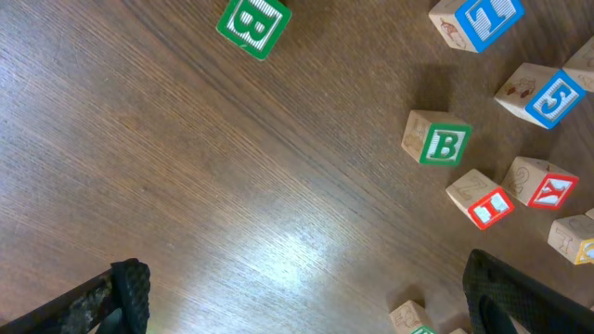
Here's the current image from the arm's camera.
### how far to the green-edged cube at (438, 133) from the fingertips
Approximately 14.9 cm

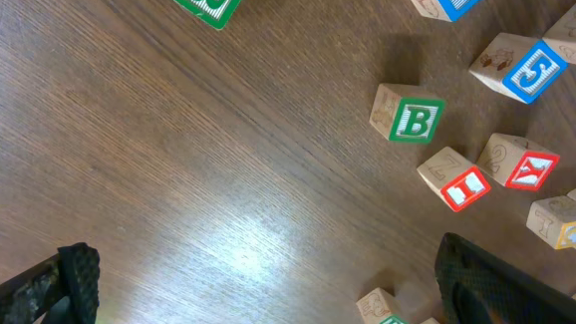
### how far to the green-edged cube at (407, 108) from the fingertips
Approximately 14.8 cm

